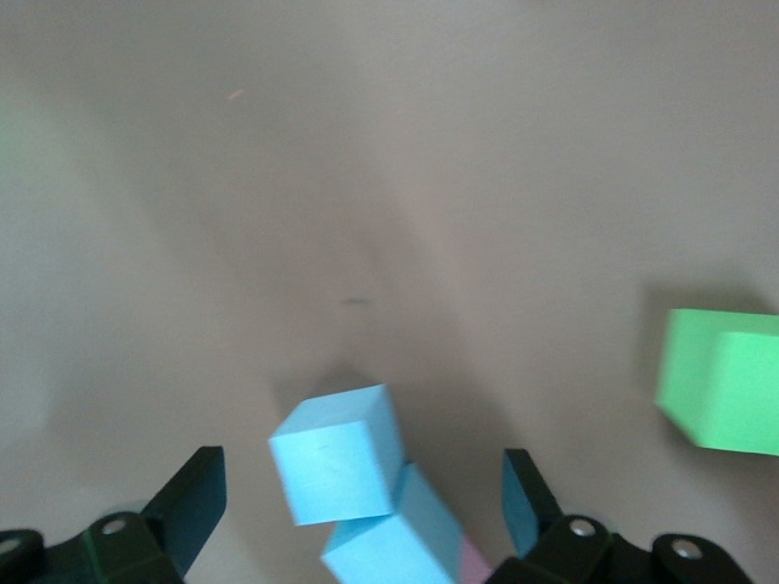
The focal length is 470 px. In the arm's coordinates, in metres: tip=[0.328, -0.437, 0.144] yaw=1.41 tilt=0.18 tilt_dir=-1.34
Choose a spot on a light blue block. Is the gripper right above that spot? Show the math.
Light blue block: pixel (336, 449)
Spot straight below the gripper: (416, 353)
Offset right in the picture ~ -0.040 m
Offset up in the picture ~ -0.042 m
Picture right, in the arm's axes = (cos(yaw), sin(yaw)) = (cos(1.41), sin(1.41)) = (0.160, 0.987)
Picture up, in the arm's axes = (-sin(yaw), cos(yaw)) = (-0.987, 0.160)
Move = offset right * picture right + offset up * picture up = -0.040 * (0.160, 0.987) + (-0.042) * (-0.987, 0.160) = (0.035, -0.046) m
Goal = tip + move = (0.328, -0.437) + (0.035, -0.046) = (0.363, -0.483) m
Length of the move = sqrt(0.035**2 + (-0.046)**2) = 0.058 m
Lined up (within 0.02 m)? 0.058 >= 0.02, so no
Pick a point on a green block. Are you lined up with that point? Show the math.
Green block: pixel (718, 394)
Spot straight below the gripper: (416, 353)
Offset right in the picture ~ 0.158 m
Offset up in the picture ~ 0.001 m
Picture right, in the arm's axes = (cos(yaw), sin(yaw)) = (cos(1.41), sin(1.41)) = (0.160, 0.987)
Picture up, in the arm's axes = (-sin(yaw), cos(yaw)) = (-0.987, 0.160)
Move = offset right * picture right + offset up * picture up = 0.158 * (0.160, 0.987) + 0.001 * (-0.987, 0.160) = (0.024, 0.156) m
Goal = tip + move = (0.328, -0.437) + (0.024, 0.156) = (0.352, -0.281) m
Length of the move = sqrt(0.024**2 + 0.156**2) = 0.158 m
Lined up (within 0.02 m)? 0.158 >= 0.02, so no
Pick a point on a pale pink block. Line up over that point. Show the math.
Pale pink block: pixel (477, 565)
Spot straight below the gripper: (416, 353)
Offset right in the picture ~ 0.043 m
Offset up in the picture ~ -0.157 m
Picture right, in the arm's axes = (cos(yaw), sin(yaw)) = (cos(1.41), sin(1.41)) = (0.160, 0.987)
Picture up, in the arm's axes = (-sin(yaw), cos(yaw)) = (-0.987, 0.160)
Move = offset right * picture right + offset up * picture up = 0.043 * (0.160, 0.987) + (-0.157) * (-0.987, 0.160) = (0.162, 0.017) m
Goal = tip + move = (0.328, -0.437) + (0.162, 0.017) = (0.490, -0.420) m
Length of the move = sqrt(0.162**2 + 0.017**2) = 0.163 m
Lined up before the move (within 0.02 m)? 0.163 >= 0.02, so no
